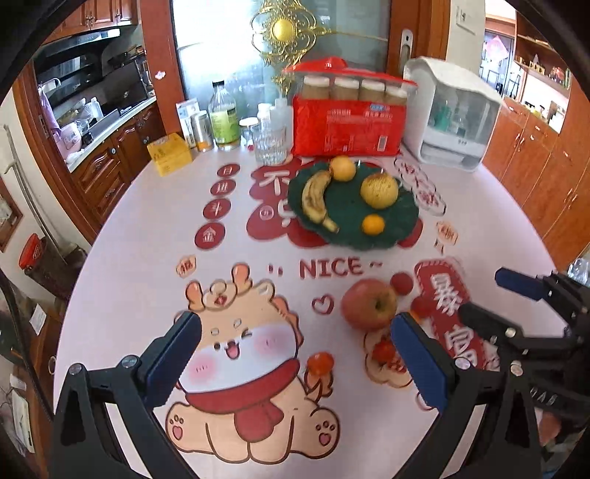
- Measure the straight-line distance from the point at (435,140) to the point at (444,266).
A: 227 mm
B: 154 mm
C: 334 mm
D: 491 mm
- C
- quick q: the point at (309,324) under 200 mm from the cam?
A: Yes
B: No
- B
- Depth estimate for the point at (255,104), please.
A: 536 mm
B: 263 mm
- A
